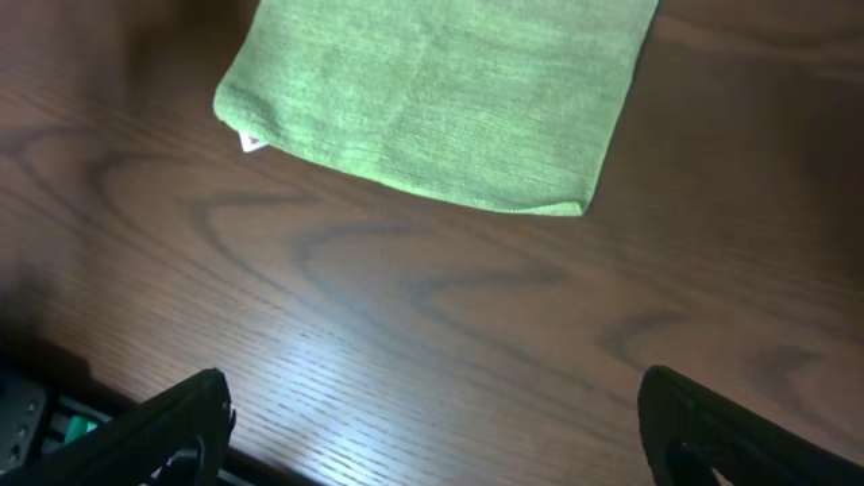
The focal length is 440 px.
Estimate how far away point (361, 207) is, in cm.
33.3
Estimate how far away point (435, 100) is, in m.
0.329
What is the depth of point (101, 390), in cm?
35.6
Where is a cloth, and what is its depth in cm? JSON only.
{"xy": [446, 96], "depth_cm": 32.8}
